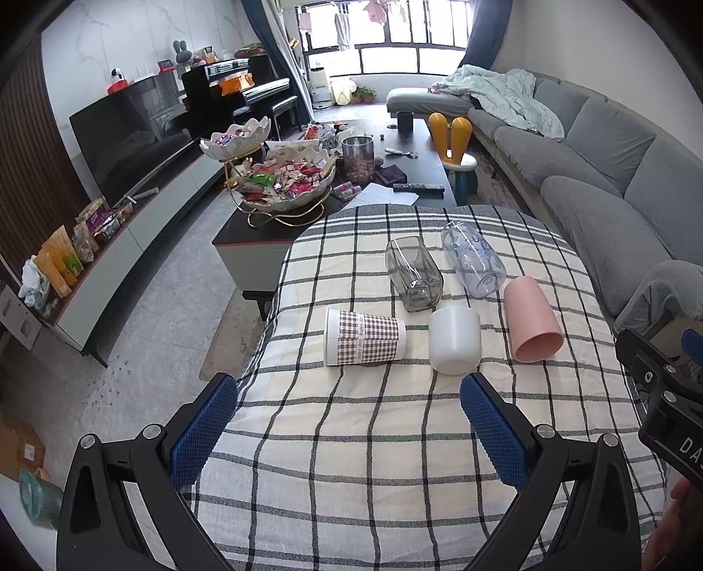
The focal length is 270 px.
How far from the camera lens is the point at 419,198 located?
2.379ft

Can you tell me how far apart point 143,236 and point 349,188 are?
1.235m

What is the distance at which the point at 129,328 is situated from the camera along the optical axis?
1084mm

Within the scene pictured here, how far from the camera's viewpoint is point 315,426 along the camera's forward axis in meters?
0.293

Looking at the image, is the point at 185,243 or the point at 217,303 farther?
the point at 185,243

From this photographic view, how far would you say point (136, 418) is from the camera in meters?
0.764

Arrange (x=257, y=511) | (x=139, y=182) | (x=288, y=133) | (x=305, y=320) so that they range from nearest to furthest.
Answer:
(x=257, y=511)
(x=305, y=320)
(x=139, y=182)
(x=288, y=133)

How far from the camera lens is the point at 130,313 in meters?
1.153

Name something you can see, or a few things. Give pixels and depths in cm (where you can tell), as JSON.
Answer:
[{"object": "clear printed glass", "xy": [472, 259]}, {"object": "pink cup", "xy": [532, 327], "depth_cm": 27.0}, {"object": "houndstooth paper cup", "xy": [365, 338], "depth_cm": 30.0}, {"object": "dark coffee table", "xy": [430, 170], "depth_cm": 86.1}, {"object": "checked tablecloth", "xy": [352, 461], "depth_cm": 25.9}, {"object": "smoky square glass", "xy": [413, 272]}]

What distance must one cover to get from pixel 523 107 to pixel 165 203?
2568 millimetres

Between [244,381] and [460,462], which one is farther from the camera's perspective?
[244,381]

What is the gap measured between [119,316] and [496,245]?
169.0 cm

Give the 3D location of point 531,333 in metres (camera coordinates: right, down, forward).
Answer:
(0.219, 0.043, 0.267)

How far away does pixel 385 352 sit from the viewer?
30.7 cm

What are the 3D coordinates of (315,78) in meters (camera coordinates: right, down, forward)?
(-0.547, -3.666, 3.391)

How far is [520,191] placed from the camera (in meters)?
1.188

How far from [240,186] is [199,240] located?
1035 mm

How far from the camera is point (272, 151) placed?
763 mm
